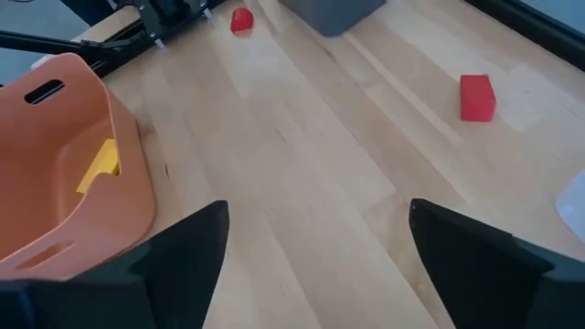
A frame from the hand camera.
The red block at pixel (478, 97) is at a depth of 31.2 cm.
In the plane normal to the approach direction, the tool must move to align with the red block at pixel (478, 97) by 19.0 cm to the right and 1.1 cm up.
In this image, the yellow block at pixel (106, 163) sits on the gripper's left.
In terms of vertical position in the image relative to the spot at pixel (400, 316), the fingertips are further up.
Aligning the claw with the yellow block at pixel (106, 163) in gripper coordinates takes 27.2 cm to the left and 9.0 cm down.
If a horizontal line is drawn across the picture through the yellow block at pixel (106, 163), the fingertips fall below it.
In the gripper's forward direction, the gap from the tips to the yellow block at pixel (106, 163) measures 28.9 cm.
